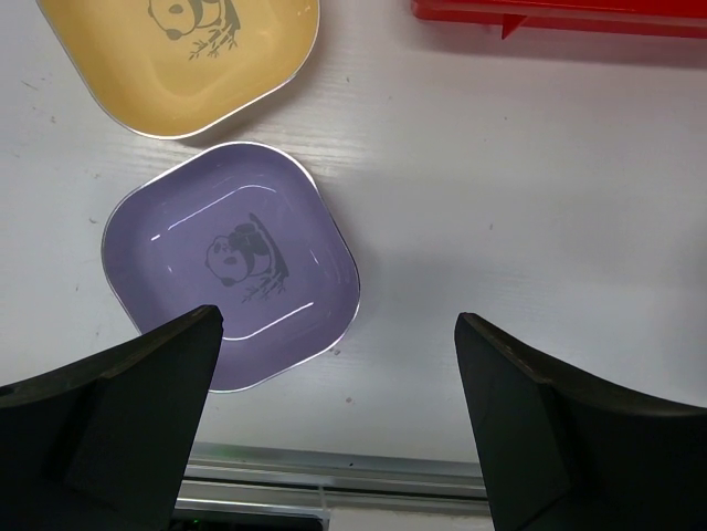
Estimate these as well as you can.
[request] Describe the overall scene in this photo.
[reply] A robot gripper's dark fingers reach in over a white surface holding a purple dish and a yellow dish, each decorated with a panda. A red object is partly visible at the top right, and a metallic rail runs along the bottom.
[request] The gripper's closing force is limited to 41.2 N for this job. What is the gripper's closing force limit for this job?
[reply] The closing force limit is 41.2 N.
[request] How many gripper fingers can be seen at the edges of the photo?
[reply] Two fingers.
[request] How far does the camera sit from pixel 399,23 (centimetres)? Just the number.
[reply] 27.7
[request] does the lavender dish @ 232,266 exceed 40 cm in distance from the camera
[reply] no
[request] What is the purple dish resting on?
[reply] The purple dish is resting on a white surface.
